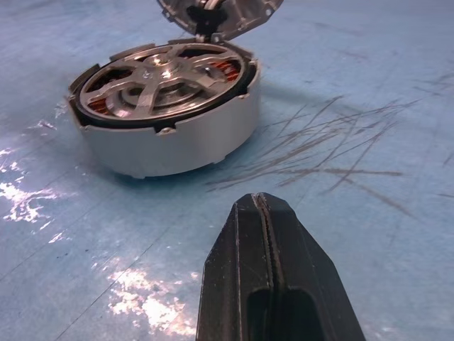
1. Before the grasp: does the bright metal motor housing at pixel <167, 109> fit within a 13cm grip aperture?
yes
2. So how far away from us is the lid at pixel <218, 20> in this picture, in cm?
15.9cm
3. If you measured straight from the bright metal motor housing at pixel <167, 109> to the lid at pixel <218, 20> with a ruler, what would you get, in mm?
76mm
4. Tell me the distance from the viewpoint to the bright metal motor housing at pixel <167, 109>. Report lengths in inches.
4.6in
